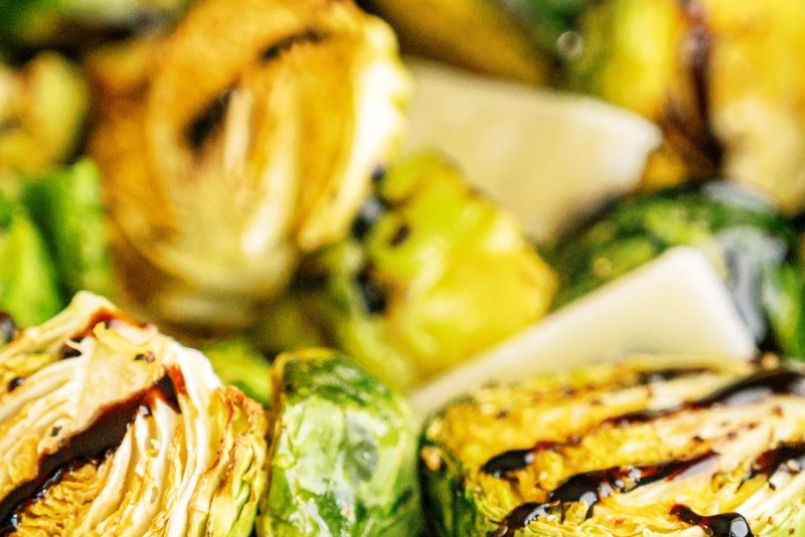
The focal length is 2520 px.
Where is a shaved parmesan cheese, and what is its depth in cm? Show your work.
Position in the image: (614, 328)
Opposite edges: (413, 396), (728, 295)
Apparent size = sqrt((728 - 413)^2 + (396 - 295)^2) = 331 px
True size ≈ 2.9 cm
Depth = focal length * true size / apparent size = 2520 * 2.9 / 331 = 22.1 cm
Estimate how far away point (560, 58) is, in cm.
26.3
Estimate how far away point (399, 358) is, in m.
0.231
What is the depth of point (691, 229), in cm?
23.4
